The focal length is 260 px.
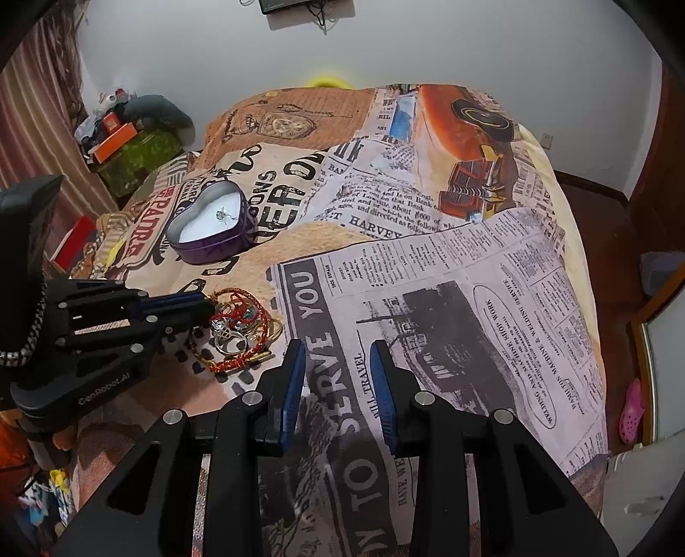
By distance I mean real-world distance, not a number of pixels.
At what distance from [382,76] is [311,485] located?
142.1 cm

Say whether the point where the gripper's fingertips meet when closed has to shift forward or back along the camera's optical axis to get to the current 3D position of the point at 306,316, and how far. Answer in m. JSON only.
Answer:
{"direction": "forward", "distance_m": 0.044}

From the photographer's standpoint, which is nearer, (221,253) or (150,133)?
(221,253)

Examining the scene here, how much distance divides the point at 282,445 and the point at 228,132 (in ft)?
2.033

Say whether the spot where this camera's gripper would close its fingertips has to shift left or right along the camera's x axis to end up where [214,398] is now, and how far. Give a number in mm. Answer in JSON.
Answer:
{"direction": "left", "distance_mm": 71}

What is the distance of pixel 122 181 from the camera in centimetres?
116.8

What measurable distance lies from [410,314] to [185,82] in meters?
1.764

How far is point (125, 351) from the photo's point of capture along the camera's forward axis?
0.098 metres

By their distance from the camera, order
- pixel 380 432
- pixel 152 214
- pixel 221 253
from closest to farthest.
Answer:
pixel 380 432 → pixel 221 253 → pixel 152 214

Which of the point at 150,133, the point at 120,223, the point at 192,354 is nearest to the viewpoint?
the point at 192,354

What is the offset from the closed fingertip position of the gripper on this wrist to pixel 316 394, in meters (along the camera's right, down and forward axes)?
(-0.010, 0.024, 0.005)

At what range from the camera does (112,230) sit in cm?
70.3

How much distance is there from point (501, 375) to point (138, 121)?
1.791 metres

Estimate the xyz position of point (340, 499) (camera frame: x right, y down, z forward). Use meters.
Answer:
(0.003, 0.095, 0.087)

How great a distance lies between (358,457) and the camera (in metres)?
0.104

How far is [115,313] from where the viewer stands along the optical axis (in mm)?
131

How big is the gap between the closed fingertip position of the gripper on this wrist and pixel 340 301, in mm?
59

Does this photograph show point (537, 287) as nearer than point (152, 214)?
Yes

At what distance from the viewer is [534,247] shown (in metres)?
0.219

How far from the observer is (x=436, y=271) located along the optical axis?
0.696 ft

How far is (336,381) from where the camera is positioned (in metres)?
0.140

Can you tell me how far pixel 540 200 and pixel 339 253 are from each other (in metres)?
0.349

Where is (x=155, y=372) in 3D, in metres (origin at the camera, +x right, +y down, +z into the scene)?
(-0.122, 0.061, 0.144)

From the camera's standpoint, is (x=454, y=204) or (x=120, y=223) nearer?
(x=454, y=204)

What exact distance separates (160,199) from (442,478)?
1.460 ft

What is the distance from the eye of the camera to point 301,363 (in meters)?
0.104

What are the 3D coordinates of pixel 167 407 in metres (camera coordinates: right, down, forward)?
(-0.103, 0.077, 0.127)
